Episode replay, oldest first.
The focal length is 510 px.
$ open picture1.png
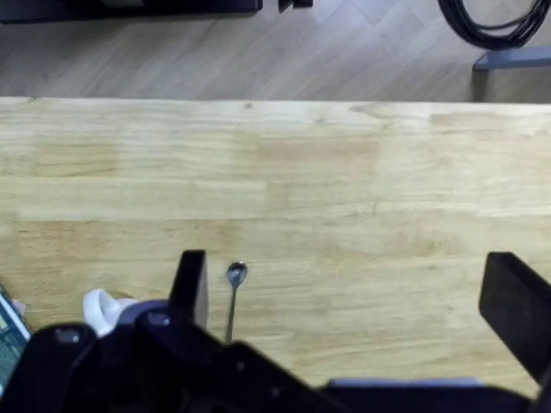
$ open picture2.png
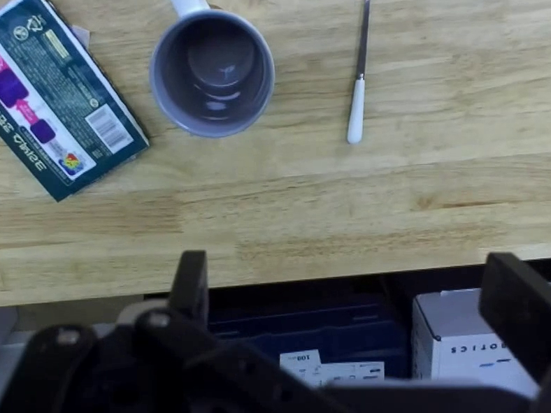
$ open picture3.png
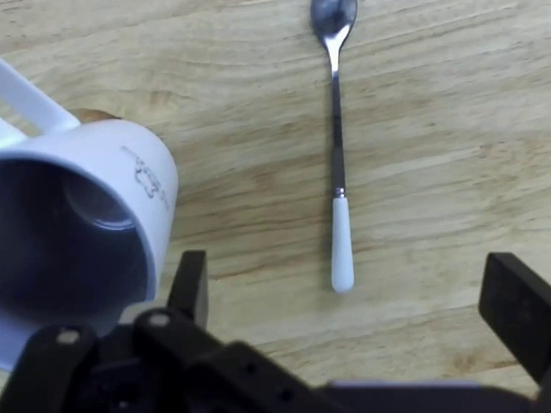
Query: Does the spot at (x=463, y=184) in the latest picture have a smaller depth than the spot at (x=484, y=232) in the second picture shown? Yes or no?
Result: yes
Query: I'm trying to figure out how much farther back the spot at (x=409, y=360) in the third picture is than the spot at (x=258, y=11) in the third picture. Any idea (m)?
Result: 0.072 m
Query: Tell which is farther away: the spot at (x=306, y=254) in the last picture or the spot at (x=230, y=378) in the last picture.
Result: the spot at (x=306, y=254) in the last picture
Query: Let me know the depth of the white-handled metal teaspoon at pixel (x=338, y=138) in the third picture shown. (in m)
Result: 0.290 m
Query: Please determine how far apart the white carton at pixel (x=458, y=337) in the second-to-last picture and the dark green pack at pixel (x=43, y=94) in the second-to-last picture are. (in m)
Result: 0.645 m
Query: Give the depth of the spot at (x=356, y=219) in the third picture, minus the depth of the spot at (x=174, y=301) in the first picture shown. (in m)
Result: 0.183 m
